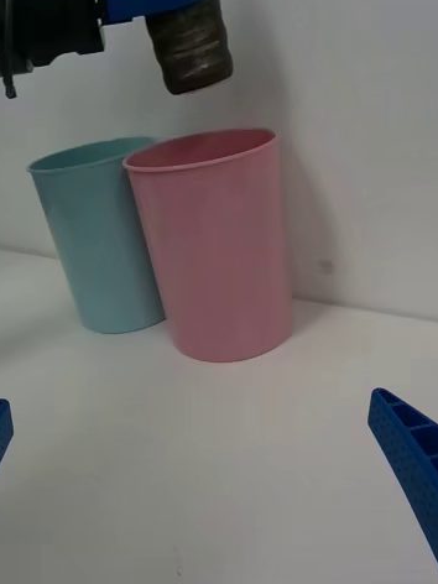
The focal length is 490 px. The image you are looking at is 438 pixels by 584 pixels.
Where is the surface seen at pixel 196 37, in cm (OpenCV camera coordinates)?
(-1.8, -20.7, 38.5)

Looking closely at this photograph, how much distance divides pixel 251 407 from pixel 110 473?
0.14 m

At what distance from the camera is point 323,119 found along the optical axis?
1.678 feet

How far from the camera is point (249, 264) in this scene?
482mm

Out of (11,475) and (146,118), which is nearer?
(11,475)

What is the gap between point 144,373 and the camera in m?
0.54

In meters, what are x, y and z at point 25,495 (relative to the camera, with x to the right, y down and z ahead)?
(-0.164, 0.173, 0.407)

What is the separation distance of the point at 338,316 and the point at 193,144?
10.53 inches

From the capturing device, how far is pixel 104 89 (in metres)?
0.65

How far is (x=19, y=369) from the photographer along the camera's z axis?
57.8cm

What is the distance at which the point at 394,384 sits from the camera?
1.537 ft

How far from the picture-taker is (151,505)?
38.3 cm

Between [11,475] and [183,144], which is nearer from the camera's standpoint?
[11,475]

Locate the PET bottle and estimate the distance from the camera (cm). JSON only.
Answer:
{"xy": [192, 47], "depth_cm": 38.8}

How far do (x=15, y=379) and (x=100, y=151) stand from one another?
0.32m

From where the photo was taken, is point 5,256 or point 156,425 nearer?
point 156,425

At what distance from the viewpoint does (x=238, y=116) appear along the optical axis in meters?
0.56

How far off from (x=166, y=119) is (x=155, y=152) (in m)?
0.10
